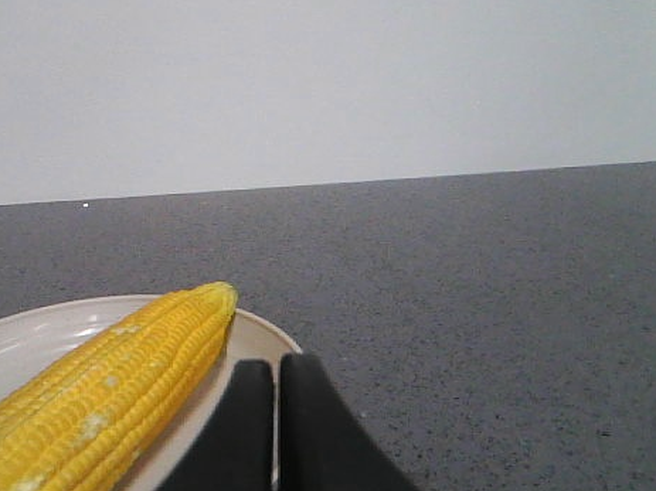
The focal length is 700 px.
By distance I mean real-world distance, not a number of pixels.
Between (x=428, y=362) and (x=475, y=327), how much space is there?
1.86 inches

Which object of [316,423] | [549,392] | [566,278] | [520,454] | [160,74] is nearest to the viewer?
[316,423]

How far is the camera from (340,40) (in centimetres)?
62.8

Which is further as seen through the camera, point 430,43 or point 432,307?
point 430,43

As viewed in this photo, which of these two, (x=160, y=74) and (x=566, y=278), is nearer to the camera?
(x=566, y=278)

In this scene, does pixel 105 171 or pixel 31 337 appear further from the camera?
pixel 105 171

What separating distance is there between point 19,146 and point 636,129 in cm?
57.7

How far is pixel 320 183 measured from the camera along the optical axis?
26.28 inches

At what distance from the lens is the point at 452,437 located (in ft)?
0.981

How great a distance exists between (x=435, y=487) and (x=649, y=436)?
9.8cm

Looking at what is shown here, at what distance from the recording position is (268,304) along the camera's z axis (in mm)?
415

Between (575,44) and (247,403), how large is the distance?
64.6 cm

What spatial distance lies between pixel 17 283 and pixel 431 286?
0.270m

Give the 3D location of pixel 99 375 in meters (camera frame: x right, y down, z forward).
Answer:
(-0.089, 0.051, 0.269)

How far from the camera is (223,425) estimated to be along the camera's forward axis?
0.299ft

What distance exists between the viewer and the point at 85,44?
0.594m

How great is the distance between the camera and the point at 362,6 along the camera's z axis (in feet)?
2.039

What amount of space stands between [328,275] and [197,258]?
0.101 meters

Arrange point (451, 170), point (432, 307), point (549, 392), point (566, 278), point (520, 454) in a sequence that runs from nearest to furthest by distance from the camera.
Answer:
point (520, 454)
point (549, 392)
point (432, 307)
point (566, 278)
point (451, 170)

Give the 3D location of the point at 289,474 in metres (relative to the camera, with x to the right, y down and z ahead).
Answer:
(-0.005, 0.031, 0.096)

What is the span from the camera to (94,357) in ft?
0.912

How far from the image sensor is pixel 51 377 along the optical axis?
0.265m

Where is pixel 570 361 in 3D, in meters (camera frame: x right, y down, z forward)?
(0.118, 0.057, 0.358)
